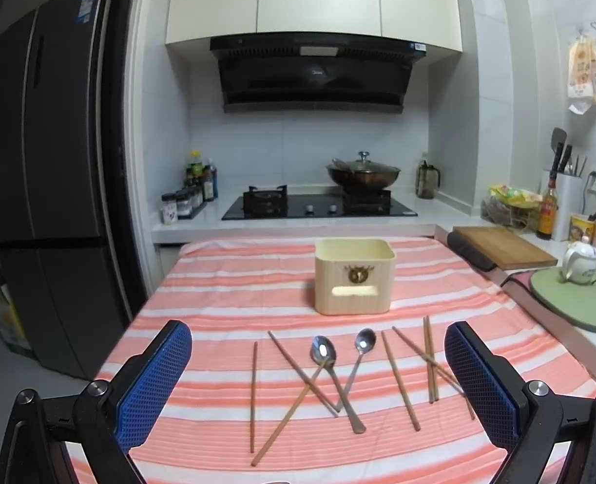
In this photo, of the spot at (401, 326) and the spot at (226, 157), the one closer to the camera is the spot at (401, 326).
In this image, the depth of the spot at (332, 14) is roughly 94.0 centimetres.
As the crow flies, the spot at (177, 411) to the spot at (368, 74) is 141.1 centimetres.
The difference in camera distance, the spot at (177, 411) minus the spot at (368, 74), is -84.2 centimetres.
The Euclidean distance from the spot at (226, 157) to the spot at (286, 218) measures 61.6 centimetres.
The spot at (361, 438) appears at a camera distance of 32.0 centimetres.
